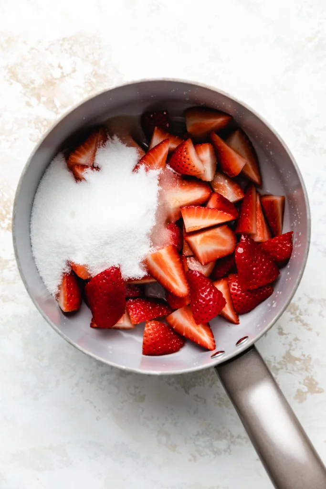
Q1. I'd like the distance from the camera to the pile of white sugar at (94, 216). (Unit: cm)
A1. Around 40.5 centimeters.

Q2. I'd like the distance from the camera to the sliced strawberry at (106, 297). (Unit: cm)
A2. Around 40.5 centimeters.

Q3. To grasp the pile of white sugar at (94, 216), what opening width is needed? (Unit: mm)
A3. Around 87 millimeters.

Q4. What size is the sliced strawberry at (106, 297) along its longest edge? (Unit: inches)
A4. Around 1.3 inches.

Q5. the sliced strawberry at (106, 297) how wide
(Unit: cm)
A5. Around 2.2 centimeters.

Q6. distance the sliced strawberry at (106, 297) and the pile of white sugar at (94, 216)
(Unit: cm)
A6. Around 4.7 centimeters.

